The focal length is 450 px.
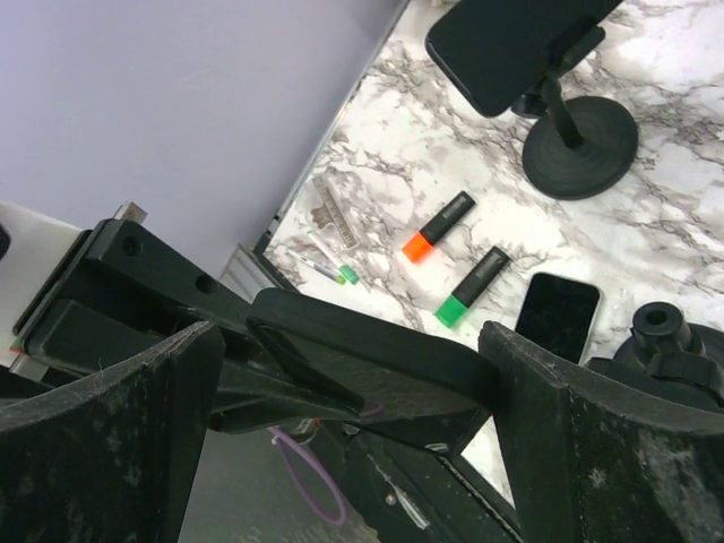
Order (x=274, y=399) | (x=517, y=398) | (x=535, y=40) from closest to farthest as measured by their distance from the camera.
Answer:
1. (x=517, y=398)
2. (x=274, y=399)
3. (x=535, y=40)

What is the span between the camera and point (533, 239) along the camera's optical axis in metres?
0.481

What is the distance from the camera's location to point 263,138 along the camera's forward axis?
0.696m

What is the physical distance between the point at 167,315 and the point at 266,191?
0.588 m

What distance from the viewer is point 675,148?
0.417 metres

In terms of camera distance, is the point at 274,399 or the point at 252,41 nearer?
the point at 274,399

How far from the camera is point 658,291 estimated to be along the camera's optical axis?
0.403 meters

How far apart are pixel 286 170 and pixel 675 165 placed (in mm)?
552

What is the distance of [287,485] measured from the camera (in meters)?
0.613

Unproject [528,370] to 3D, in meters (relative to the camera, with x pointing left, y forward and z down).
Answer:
(-0.038, 0.103, 0.022)

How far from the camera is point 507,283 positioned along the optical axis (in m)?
0.488

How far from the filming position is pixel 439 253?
0.547 metres

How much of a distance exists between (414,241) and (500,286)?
0.398ft

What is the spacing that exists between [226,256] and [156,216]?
0.481 ft

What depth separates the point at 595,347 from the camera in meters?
0.424

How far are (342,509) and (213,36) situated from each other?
24.72 inches

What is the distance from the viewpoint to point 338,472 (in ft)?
1.860

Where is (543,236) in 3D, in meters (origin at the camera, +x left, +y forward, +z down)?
(-0.191, 0.475, -0.041)

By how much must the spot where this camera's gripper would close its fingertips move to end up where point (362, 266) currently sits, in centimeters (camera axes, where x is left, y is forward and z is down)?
(-0.2, 46.6, -3.1)

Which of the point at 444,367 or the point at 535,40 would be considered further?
the point at 535,40

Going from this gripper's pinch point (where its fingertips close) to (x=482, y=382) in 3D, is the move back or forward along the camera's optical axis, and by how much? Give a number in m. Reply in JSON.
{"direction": "back", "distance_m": 0.030}

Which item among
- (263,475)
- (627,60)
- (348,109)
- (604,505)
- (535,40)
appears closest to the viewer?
(604,505)

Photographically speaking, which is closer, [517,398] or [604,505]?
[604,505]

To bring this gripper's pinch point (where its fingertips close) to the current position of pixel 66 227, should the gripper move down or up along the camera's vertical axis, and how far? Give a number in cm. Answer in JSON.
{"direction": "up", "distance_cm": 3.9}

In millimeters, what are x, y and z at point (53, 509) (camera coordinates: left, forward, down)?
(50, 70, 37)

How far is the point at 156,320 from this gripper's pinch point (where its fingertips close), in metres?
0.094

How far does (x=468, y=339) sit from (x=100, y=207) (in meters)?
0.516
